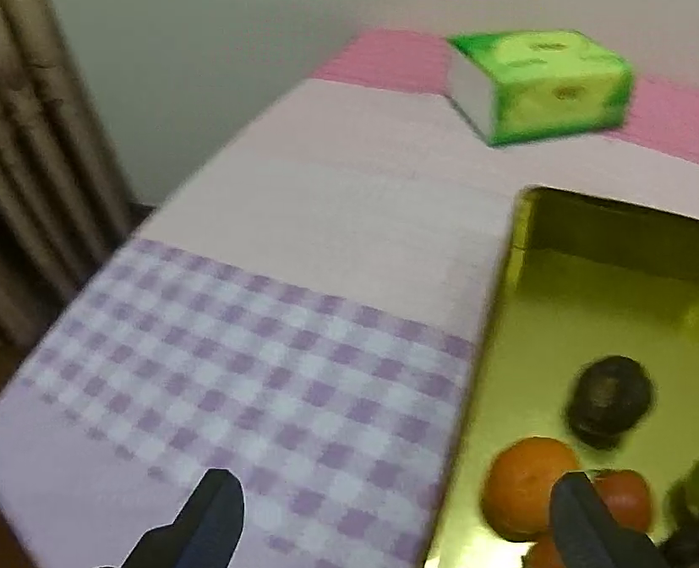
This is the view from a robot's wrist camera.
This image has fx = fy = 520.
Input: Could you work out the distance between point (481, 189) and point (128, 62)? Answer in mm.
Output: 754
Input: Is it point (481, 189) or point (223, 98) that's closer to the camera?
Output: point (481, 189)
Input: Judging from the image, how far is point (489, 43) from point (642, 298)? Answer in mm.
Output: 239
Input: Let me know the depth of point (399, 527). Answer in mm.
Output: 205
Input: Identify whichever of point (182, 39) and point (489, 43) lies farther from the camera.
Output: point (182, 39)
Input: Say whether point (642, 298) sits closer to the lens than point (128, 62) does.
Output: Yes
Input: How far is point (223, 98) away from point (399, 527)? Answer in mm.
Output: 738
